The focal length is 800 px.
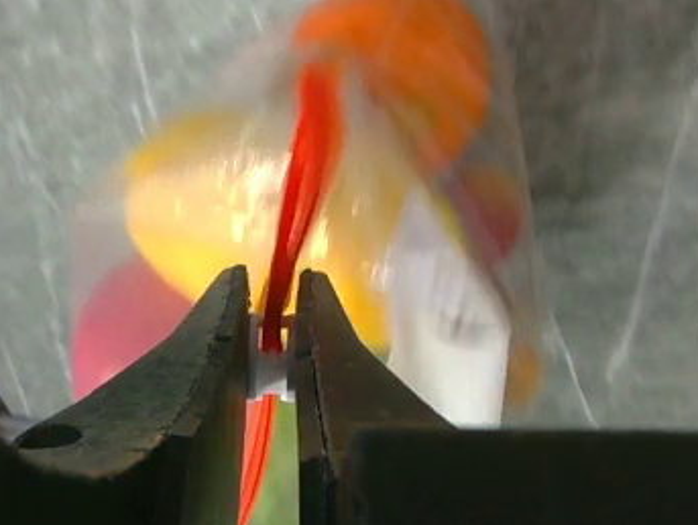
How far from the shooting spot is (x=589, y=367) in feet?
1.40

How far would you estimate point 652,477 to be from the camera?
3.4cm

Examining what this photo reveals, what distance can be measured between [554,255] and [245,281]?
28.6 cm

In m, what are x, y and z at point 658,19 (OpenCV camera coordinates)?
(0.121, -0.096, 0.312)

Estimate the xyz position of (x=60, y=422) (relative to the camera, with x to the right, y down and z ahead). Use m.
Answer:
(-0.028, 0.016, 0.078)

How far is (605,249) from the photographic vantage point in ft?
1.26

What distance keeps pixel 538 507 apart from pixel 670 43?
321 millimetres

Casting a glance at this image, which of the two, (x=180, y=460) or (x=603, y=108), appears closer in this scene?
(x=180, y=460)

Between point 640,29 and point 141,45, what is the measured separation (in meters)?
0.27

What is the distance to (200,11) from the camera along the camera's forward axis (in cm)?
41.0

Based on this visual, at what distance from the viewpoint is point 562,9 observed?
32.6 cm

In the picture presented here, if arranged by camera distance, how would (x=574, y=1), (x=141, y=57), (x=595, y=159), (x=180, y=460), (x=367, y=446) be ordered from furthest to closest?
(x=141, y=57) → (x=595, y=159) → (x=574, y=1) → (x=180, y=460) → (x=367, y=446)

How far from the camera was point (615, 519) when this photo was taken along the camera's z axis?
3.3 cm

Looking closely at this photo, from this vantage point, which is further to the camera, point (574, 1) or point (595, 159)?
point (595, 159)

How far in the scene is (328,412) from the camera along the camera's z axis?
0.08 meters

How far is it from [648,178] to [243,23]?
0.21m

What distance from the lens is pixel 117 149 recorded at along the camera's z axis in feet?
1.65

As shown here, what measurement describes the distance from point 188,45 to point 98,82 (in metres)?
0.08

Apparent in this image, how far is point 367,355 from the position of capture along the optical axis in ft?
0.34

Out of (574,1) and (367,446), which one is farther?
(574,1)

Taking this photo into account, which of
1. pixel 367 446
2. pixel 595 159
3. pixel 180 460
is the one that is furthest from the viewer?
pixel 595 159

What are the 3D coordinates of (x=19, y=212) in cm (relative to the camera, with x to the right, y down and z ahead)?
(-25.1, -3.8, 59.3)

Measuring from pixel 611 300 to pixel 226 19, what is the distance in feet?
0.78
